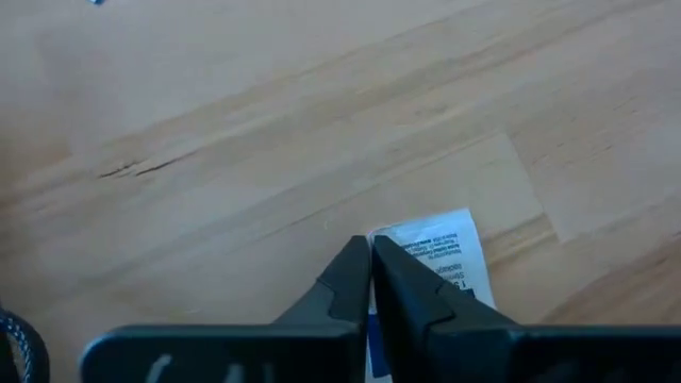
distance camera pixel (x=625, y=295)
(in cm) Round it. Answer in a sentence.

Pixel (x=625, y=295) appears at a camera distance of 11 centimetres.

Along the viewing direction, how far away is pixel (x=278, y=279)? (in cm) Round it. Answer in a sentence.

The estimated depth of pixel (x=278, y=279) from the camera is 11 centimetres.

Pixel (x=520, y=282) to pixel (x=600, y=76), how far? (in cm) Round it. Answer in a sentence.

Measured in 3D, the distance from pixel (x=520, y=282) to pixel (x=600, y=76) is 8 centimetres.

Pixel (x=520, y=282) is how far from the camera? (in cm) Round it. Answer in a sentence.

From where the picture was taken, pixel (x=520, y=282) is about 11 centimetres away.

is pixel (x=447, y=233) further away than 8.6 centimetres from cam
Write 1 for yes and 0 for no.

1

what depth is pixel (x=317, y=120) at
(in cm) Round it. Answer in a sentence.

The range from the camera to pixel (x=317, y=120) is 12 centimetres.

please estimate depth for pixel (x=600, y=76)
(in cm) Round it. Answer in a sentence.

The z-distance from the camera to pixel (x=600, y=76) is 12 centimetres.

